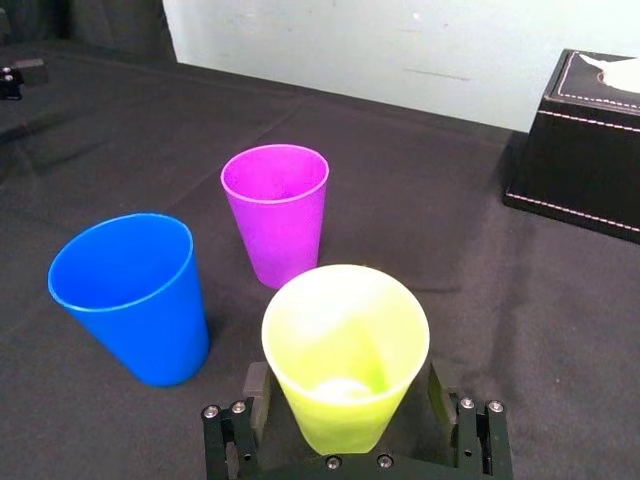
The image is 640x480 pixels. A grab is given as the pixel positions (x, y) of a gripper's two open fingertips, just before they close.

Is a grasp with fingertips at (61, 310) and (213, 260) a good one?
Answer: Yes

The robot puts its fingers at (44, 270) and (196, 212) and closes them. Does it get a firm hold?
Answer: No

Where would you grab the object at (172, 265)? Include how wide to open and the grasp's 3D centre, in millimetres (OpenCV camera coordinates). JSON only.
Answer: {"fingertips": [[54, 340], [221, 262]], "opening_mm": 86, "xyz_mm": [-91, 27, 200]}

